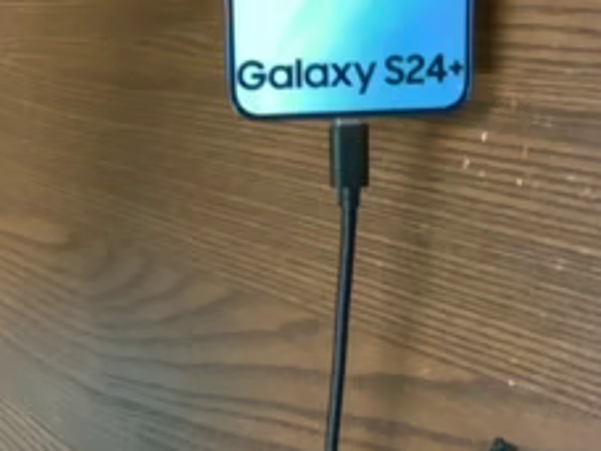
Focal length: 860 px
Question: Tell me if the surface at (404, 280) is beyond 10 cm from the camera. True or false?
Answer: True

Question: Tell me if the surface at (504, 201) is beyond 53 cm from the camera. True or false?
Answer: False

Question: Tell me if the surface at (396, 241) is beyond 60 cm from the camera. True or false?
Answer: False

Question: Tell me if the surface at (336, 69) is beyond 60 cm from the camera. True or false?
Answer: False

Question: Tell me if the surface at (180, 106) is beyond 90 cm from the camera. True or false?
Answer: False

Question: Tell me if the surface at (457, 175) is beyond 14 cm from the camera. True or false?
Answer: True

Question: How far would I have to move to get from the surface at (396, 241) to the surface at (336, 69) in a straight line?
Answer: A string stretched from the surface at (396, 241) to the surface at (336, 69) would measure 7.8 cm.

